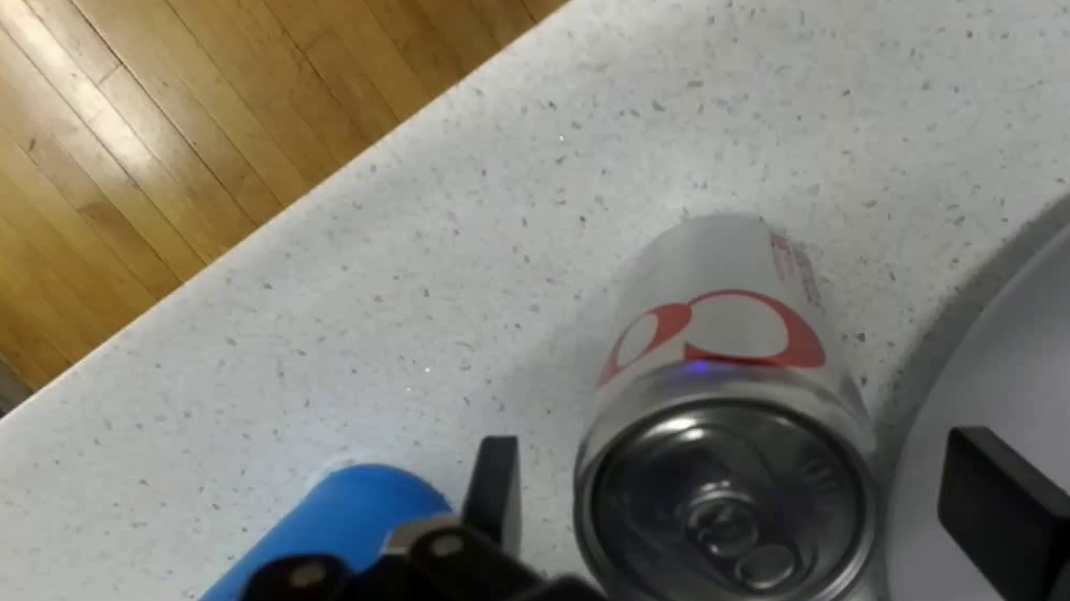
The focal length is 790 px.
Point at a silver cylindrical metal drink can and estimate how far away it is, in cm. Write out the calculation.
Location: (727, 494)
Edges: (592, 423), (870, 423)
Span in the image = 870 - 592 = 278 px
True span ~ 4.9 cm
Distance from the camera = focal length * true span / span in the image = 790 * 4.9 / 278 = 13.9 cm
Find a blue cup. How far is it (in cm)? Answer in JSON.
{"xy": [367, 498], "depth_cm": 25.9}
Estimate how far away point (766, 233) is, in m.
0.202
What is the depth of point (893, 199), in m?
0.209
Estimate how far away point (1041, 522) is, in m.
0.123
